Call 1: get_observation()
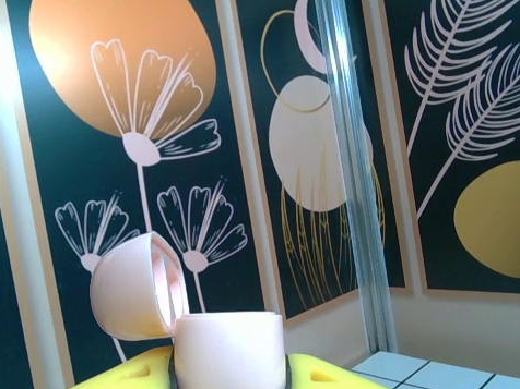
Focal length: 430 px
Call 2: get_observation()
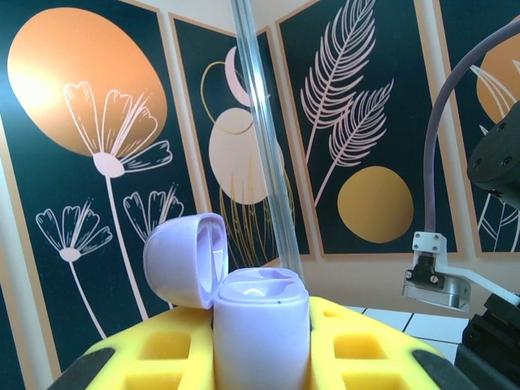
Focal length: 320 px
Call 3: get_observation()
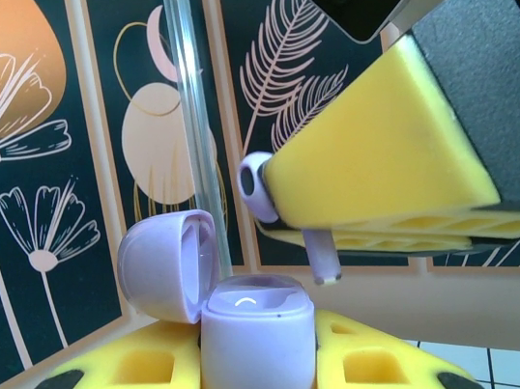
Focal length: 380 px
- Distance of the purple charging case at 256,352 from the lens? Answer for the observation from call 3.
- 6.1 centimetres
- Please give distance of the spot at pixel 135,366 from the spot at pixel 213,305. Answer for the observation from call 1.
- 54.9 centimetres
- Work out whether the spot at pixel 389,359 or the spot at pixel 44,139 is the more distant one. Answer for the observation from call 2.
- The spot at pixel 44,139
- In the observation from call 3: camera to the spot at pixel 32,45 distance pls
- 54.8 centimetres
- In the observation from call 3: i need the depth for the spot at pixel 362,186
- 7.1 centimetres
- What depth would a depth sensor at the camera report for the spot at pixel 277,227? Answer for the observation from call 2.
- 89.4 centimetres
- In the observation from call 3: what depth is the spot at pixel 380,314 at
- 73.3 centimetres
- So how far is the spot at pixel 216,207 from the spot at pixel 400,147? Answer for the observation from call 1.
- 37.2 centimetres
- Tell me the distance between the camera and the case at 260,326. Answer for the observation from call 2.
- 6.7 centimetres
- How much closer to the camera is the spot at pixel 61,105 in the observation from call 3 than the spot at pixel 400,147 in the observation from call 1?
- 22.4 centimetres
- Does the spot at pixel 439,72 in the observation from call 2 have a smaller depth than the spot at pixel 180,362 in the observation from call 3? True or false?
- False
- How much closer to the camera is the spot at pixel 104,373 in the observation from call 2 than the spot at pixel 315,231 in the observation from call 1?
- 72.3 centimetres
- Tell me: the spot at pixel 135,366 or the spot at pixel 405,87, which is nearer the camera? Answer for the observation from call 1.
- The spot at pixel 135,366
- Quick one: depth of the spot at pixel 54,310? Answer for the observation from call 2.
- 46.6 centimetres
